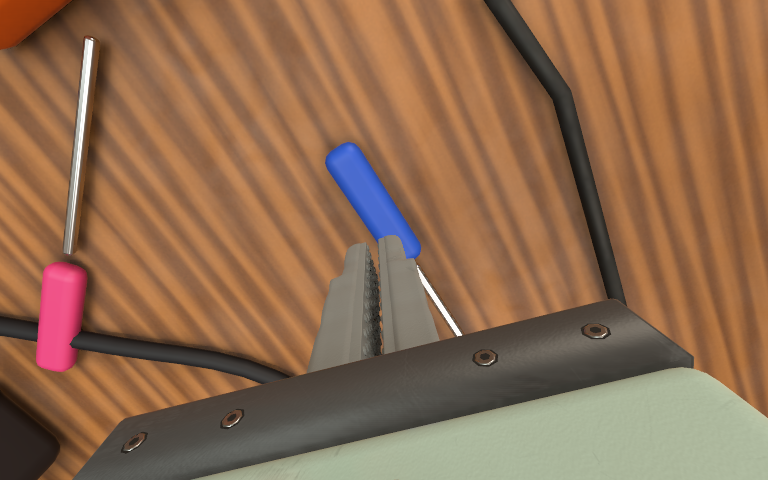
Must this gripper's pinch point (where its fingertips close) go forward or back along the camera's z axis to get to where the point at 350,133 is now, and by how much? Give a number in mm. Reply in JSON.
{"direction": "forward", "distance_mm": 85}

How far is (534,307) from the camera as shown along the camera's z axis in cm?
32.5

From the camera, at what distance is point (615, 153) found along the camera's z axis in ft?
0.918

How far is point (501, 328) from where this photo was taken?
0.072 m

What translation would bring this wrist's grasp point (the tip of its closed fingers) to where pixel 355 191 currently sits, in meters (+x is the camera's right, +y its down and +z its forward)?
(-0.019, -0.048, 0.080)

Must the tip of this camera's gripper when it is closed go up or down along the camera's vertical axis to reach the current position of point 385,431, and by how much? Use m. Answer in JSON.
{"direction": "down", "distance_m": 0.020}

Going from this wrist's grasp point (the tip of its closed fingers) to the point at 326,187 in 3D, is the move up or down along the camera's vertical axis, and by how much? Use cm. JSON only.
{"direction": "up", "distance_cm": 5.3}

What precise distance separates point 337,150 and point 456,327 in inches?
7.27

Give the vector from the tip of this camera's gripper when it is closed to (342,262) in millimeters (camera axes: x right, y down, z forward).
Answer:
(-33, 9, 120)

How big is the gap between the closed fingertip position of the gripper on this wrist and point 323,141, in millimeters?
131

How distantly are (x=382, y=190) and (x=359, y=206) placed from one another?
0.022m

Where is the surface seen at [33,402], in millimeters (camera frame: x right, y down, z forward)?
(-350, 162, 348)

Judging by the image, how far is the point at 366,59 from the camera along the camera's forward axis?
0.254 metres

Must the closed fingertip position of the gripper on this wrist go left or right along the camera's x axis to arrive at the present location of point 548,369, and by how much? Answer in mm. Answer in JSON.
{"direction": "right", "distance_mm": 31}

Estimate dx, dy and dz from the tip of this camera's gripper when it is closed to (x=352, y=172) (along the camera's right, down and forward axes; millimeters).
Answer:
(-20, -61, 75)

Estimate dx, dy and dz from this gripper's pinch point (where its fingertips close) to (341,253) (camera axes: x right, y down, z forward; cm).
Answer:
(-3.4, 0.1, 11.8)

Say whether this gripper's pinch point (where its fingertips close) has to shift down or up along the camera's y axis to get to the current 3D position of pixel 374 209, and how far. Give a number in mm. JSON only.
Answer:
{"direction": "up", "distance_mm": 34}

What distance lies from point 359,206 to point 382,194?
2.0 cm

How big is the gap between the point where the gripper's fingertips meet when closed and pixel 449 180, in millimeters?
128

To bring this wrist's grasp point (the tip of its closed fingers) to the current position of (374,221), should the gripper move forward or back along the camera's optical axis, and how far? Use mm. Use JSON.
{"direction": "forward", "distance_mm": 88}
